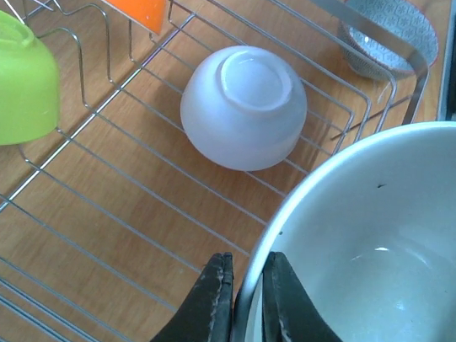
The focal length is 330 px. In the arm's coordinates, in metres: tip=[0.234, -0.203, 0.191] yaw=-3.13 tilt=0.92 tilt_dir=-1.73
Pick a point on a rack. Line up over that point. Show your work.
Rack: pixel (105, 216)
Where the gripper would land: (248, 271)
Offset right in the picture ≈ -0.079 m
Offset up in the picture ≈ 0.058 m
Picture right, in the arm's axes = (cos(yaw), sin(yaw)) = (cos(-3.13), sin(-3.13)) = (-1.000, -0.012)
Picture up, in the arm's axes = (-sin(yaw), cos(yaw)) = (0.012, -1.000)
Move = offset right * picture right + offset up * picture up = -0.079 * (-1.000, -0.012) + 0.058 * (0.012, -1.000) = (0.080, -0.057) m
Goal = tip + move = (0.234, -0.203) + (0.080, -0.057) = (0.314, -0.260) m
Distance to move = sqrt(0.080^2 + (-0.057)^2) = 0.098 m
Lined up already (within 0.02 m)? 0.098 >= 0.02, so no
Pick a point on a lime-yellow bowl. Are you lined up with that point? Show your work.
Lime-yellow bowl: pixel (18, 72)
Where the gripper would land: (248, 271)
Offset right in the picture ≈ -0.121 m
Offset up in the picture ≈ 0.111 m
Picture right, in the arm's axes = (cos(yaw), sin(yaw)) = (cos(-3.13), sin(-3.13)) = (-1.000, -0.012)
Picture up, in the arm's axes = (-sin(yaw), cos(yaw)) = (0.012, -1.000)
Move = offset right * picture right + offset up * picture up = -0.121 * (-1.000, -0.012) + 0.111 * (0.012, -1.000) = (0.122, -0.110) m
Goal = tip + move = (0.234, -0.203) + (0.122, -0.110) = (0.356, -0.313) m
Distance to move = sqrt(0.122^2 + (-0.110)^2) = 0.164 m
Lined up (within 0.02 m)? 0.164 >= 0.02, so no
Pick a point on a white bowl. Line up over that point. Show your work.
White bowl: pixel (244, 100)
Where the gripper would land: (248, 271)
Offset right in the picture ≈ 0.018 m
Offset up in the picture ≈ 0.134 m
Picture right, in the arm's axes = (cos(yaw), sin(yaw)) = (cos(-3.13), sin(-3.13)) = (-1.000, -0.012)
Picture up, in the arm's axes = (-sin(yaw), cos(yaw)) = (0.012, -1.000)
Move = offset right * picture right + offset up * picture up = 0.018 * (-1.000, -0.012) + 0.134 * (0.012, -1.000) = (-0.016, -0.134) m
Goal = tip + move = (0.234, -0.203) + (-0.016, -0.134) = (0.218, -0.337) m
Distance to move = sqrt((-0.016)^2 + (-0.134)^2) = 0.135 m
Lined up already (within 0.02 m)? 0.135 >= 0.02, so no
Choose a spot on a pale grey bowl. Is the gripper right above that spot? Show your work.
Pale grey bowl: pixel (388, 9)
Where the gripper would land: (248, 271)
Offset right in the picture ≈ 0.199 m
Offset up in the picture ≈ 0.321 m
Picture right, in the arm's axes = (cos(yaw), sin(yaw)) = (cos(-3.13), sin(-3.13)) = (-1.000, -0.012)
Picture up, in the arm's axes = (-sin(yaw), cos(yaw)) = (0.012, -1.000)
Move = offset right * picture right + offset up * picture up = 0.199 * (-1.000, -0.012) + 0.321 * (0.012, -1.000) = (-0.195, -0.323) m
Goal = tip + move = (0.234, -0.203) + (-0.195, -0.323) = (0.039, -0.526) m
Distance to move = sqrt((-0.195)^2 + (-0.323)^2) = 0.377 m
Lined up (within 0.02 m)? 0.377 >= 0.02, so no
